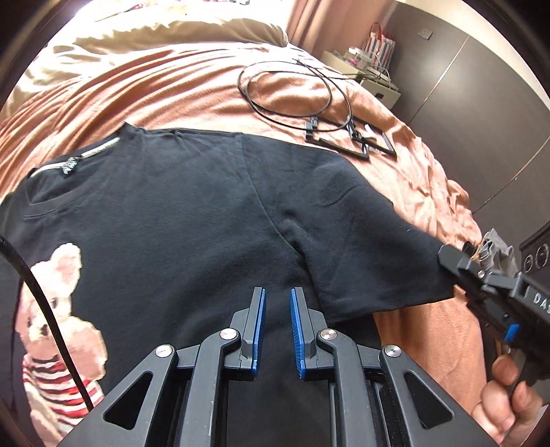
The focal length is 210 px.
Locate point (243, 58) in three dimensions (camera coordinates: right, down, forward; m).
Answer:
(-0.070, -0.390, 0.330)

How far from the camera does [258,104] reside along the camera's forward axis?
282 millimetres

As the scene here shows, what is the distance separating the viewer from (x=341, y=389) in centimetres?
5.0

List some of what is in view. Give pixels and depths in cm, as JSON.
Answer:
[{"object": "bed", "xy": [179, 93], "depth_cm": 24.5}, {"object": "black T-shirt", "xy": [193, 220], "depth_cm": 17.2}]

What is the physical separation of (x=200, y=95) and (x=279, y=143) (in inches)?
6.06

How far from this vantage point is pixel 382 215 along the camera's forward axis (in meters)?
0.16

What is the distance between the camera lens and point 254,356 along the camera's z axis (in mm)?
70

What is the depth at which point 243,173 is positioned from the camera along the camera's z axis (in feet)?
0.69

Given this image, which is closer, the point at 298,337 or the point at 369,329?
the point at 298,337

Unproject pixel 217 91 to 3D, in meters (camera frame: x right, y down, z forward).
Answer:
(-0.091, -0.229, 0.262)

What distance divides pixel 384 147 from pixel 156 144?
37.4cm

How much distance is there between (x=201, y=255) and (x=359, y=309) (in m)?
0.13

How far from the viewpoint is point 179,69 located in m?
0.26

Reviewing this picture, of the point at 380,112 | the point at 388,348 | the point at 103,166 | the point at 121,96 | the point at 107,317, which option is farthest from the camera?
the point at 380,112

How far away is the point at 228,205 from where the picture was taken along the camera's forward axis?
18.8 cm

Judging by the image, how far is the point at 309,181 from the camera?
0.21m

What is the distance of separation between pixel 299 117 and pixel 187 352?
1.116 feet

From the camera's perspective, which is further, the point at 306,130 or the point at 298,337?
the point at 306,130
